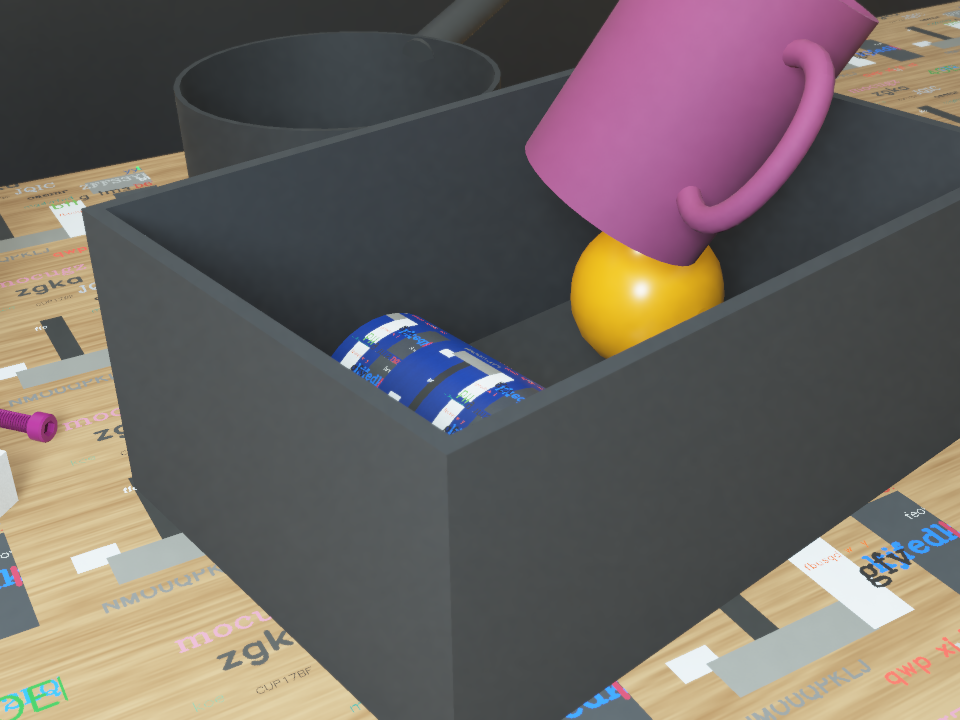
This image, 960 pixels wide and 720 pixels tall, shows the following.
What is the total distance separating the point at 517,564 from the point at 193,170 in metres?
0.36

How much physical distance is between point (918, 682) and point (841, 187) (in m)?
0.23

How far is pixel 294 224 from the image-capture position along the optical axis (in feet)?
1.56

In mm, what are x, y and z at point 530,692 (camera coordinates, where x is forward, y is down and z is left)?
(356, 98, -15)

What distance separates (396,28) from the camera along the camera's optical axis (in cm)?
114.9

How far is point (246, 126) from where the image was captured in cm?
56.6

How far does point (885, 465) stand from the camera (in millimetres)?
464

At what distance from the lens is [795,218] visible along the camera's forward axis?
553mm

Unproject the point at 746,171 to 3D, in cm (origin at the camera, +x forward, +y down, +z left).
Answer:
(45.6, -7.1, -10.1)

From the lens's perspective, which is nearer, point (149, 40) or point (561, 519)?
point (561, 519)

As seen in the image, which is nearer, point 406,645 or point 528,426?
point 528,426

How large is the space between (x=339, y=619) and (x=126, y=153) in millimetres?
793

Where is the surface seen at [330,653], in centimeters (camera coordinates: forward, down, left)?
(38.5, 9.4, 4.8)

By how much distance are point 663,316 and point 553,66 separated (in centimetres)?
80.6

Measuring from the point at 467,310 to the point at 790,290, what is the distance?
8.63 inches

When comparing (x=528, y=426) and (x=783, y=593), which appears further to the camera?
(x=783, y=593)

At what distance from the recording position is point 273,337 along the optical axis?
339 mm

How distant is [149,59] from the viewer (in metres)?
1.04

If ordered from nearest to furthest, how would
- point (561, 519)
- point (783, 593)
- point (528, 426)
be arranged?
point (528, 426), point (561, 519), point (783, 593)

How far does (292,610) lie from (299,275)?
14.8cm

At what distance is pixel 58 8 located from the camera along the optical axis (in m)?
0.99

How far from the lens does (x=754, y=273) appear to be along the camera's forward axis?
584mm

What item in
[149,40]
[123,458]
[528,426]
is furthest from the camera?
[149,40]
